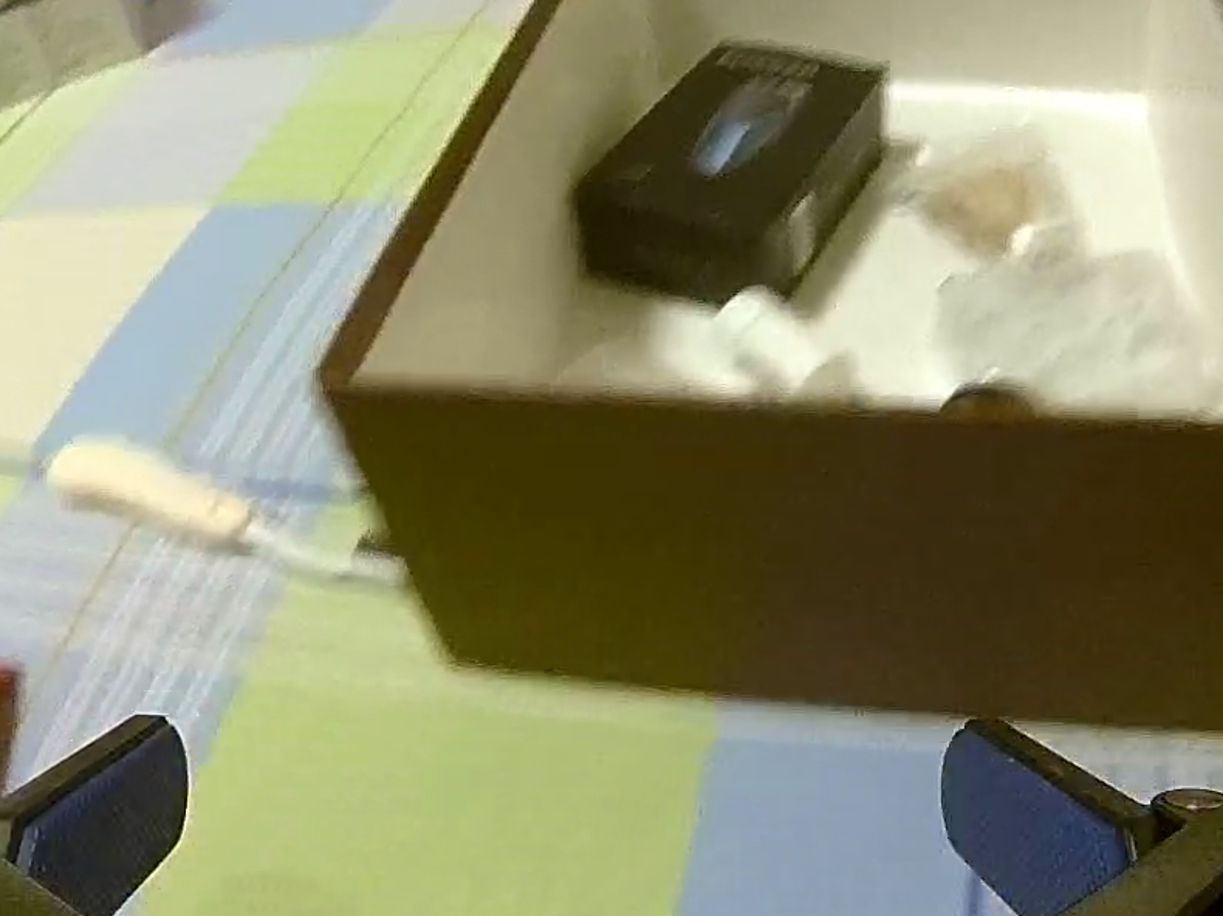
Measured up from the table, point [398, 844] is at 0 cm.
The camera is 29 cm above the table.
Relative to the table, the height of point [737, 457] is 10 cm.
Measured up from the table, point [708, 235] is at 4 cm.
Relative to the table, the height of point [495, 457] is 10 cm.
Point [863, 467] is 10 cm above the table.
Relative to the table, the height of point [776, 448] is 11 cm.
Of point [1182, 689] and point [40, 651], point [40, 651] is lower.
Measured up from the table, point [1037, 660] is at 3 cm.
